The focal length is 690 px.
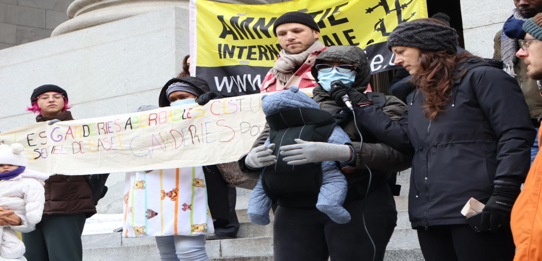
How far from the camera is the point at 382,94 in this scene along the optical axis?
4.04m

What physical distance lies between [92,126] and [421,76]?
3.26 m

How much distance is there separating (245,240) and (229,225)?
0.29 m

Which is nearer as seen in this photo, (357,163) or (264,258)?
(357,163)

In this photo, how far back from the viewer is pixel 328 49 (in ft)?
13.3

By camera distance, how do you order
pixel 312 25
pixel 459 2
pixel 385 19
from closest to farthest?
pixel 312 25 → pixel 385 19 → pixel 459 2

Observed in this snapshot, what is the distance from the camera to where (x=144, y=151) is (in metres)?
5.55

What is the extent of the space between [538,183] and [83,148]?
416cm

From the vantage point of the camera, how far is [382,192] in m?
3.76

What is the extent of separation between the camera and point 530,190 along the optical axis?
2674 millimetres

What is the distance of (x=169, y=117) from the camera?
5.50m

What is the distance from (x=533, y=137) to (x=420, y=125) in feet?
1.89

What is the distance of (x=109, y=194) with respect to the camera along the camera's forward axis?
8500mm

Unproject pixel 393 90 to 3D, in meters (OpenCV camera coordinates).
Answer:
(0.84, -0.28, 4.77)

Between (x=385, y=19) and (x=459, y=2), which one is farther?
(x=459, y=2)

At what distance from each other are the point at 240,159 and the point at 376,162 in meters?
0.80

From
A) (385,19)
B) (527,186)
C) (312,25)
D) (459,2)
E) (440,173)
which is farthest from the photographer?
(459,2)

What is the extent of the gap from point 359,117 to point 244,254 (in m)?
2.50

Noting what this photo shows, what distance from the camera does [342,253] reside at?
357cm

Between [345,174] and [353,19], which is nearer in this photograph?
[345,174]

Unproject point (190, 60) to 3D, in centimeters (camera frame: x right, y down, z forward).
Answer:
(-84, -74, 727)

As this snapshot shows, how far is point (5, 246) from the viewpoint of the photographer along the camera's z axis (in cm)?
516

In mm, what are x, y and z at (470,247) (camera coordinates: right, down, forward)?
(919, 538, 3197)
